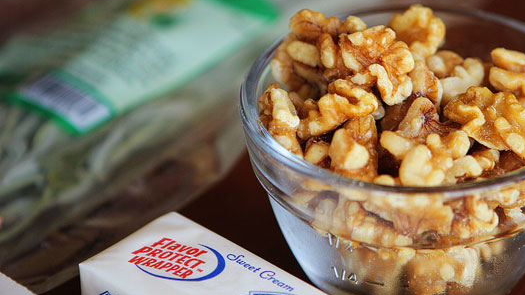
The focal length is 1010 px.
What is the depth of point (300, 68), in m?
0.308
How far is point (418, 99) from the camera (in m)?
0.284
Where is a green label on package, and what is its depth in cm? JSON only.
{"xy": [150, 48], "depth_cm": 44.1}
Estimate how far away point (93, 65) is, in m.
0.429
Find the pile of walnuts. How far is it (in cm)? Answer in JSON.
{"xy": [412, 146], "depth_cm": 27.3}
